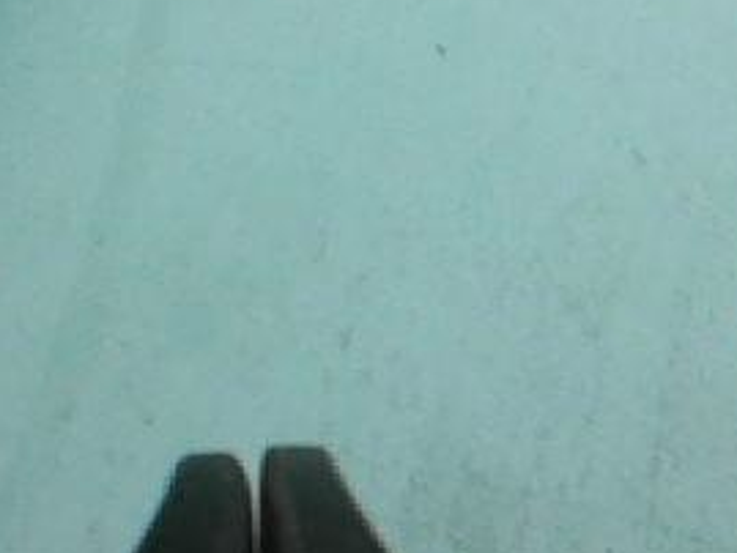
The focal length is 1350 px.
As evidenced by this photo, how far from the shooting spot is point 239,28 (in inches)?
12.65

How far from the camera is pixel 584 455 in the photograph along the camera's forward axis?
1.136 ft

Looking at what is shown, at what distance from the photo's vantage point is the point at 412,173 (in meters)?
0.339

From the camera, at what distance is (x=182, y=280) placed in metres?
0.297

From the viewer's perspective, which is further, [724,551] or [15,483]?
[724,551]

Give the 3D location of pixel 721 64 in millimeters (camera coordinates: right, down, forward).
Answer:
(104, -63, 411)

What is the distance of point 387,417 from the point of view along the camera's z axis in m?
0.317

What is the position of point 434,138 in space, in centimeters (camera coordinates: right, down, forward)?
(1.7, -3.5, 34.5)

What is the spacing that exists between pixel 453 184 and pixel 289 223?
0.166 ft

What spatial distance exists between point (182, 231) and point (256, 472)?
5.8 centimetres

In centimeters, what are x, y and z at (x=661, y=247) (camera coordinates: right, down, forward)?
(7.9, -0.8, 37.9)

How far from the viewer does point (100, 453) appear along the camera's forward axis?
0.909 ft

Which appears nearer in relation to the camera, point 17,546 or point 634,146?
point 17,546

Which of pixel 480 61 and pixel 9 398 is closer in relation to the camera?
pixel 9 398

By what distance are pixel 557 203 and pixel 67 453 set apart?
0.501ft

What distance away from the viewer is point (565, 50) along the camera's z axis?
1.242 ft

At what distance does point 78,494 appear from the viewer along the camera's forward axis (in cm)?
27.3

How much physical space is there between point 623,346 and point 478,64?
0.083 m

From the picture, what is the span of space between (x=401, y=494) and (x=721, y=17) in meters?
0.191

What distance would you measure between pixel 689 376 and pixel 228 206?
0.457 feet

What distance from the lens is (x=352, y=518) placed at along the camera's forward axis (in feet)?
0.332
